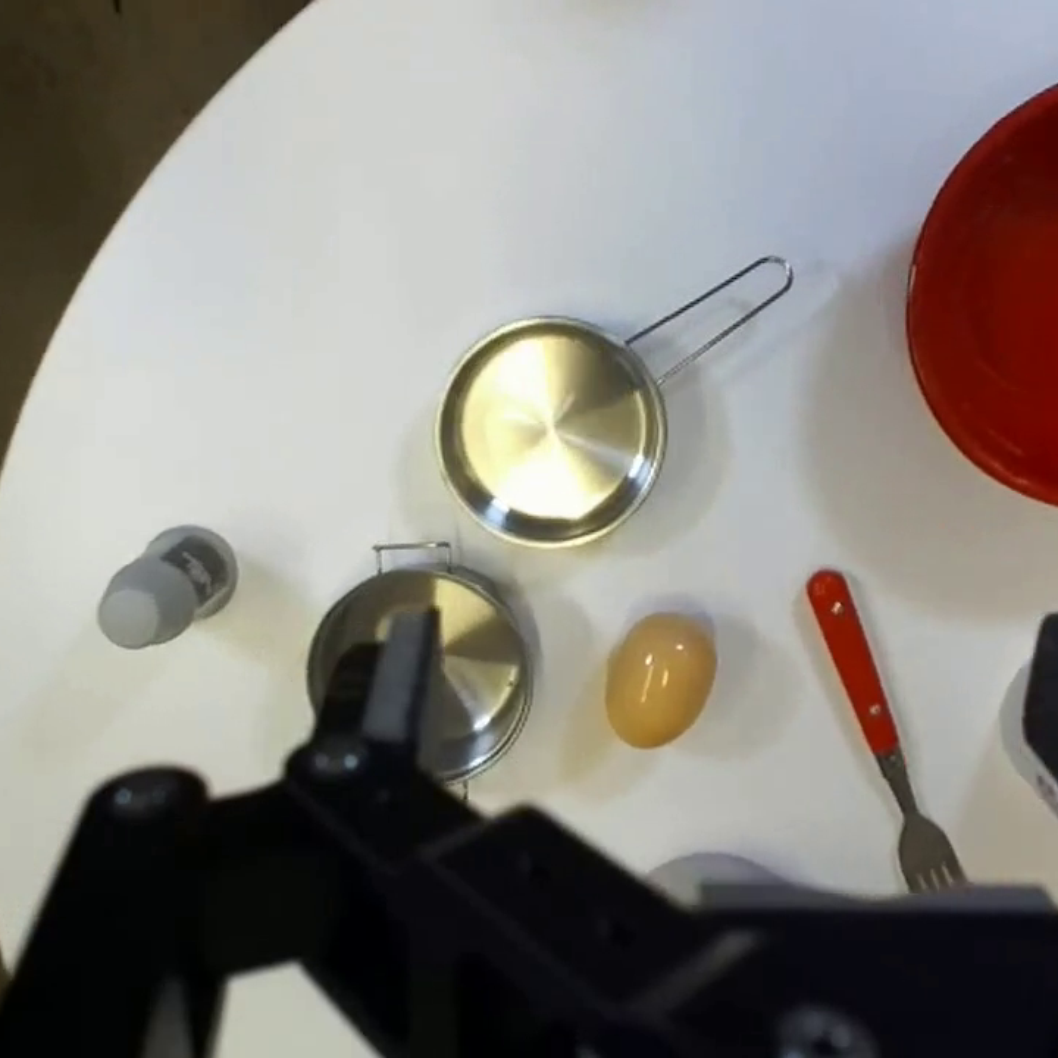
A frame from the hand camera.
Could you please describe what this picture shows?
A black robot gripper is seen above a round white table holding toy-like kitchen items, including metal pans, an egg, some cutlery, a shaker-like container and a round dish.
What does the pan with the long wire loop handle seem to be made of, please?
It seems to be made of shiny metal, perhaps stainless steel.
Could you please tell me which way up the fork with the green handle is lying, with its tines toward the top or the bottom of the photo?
Toward the bottom, but its handle is red.
Across, is the egg at (661, 681) bigger than 4.4 inches?
No.
